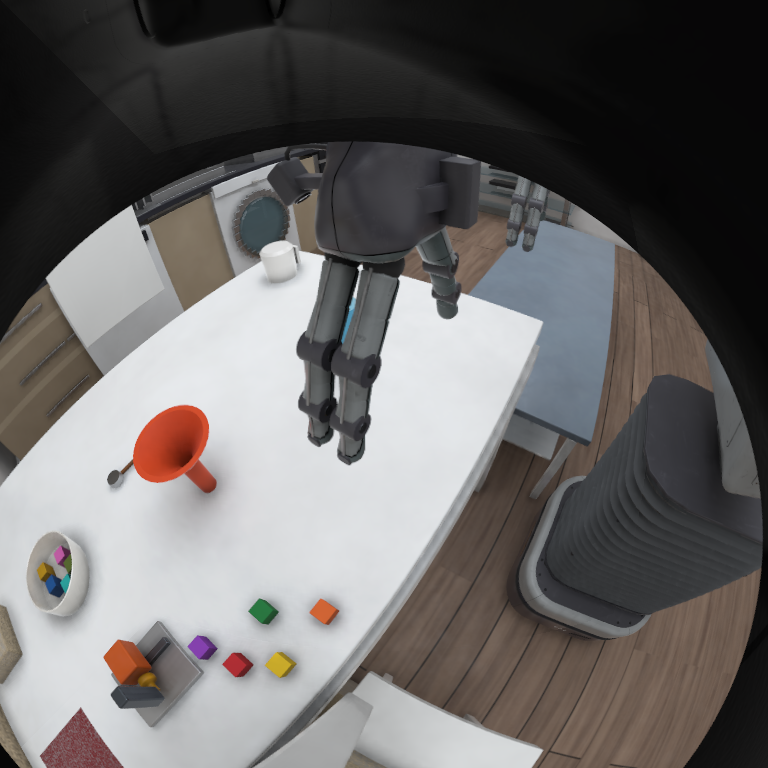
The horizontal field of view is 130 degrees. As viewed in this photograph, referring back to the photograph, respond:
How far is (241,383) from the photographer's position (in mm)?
624

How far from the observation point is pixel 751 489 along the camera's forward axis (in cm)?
23.8

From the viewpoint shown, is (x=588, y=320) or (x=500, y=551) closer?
(x=500, y=551)

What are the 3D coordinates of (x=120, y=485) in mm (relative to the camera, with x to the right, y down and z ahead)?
(-477, 184, 466)

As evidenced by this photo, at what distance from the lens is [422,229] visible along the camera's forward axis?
0.14 metres

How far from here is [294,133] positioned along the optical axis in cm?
1.5

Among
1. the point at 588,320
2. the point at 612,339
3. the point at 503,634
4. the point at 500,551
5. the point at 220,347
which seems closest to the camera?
the point at 220,347

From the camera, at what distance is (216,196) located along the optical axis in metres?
1.64

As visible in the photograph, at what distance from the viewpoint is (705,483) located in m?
0.36

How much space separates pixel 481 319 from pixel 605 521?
50.8 cm

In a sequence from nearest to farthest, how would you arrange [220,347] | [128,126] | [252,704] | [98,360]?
[128,126] → [252,704] → [220,347] → [98,360]

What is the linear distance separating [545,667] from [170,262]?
2.57 m

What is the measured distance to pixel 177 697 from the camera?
24.0 centimetres

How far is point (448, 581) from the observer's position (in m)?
1.00

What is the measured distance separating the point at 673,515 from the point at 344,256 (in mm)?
601

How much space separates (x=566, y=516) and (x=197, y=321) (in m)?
1.13

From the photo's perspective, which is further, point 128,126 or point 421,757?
point 421,757

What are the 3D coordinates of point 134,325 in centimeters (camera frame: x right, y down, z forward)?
(-137.3, -32.2, 149.9)

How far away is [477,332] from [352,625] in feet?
1.92

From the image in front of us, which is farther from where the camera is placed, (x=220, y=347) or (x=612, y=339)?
(x=612, y=339)

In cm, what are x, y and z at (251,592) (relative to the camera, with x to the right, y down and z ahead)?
(-17.3, 27.2, 36.2)

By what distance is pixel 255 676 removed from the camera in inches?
11.16

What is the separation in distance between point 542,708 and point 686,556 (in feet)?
2.49
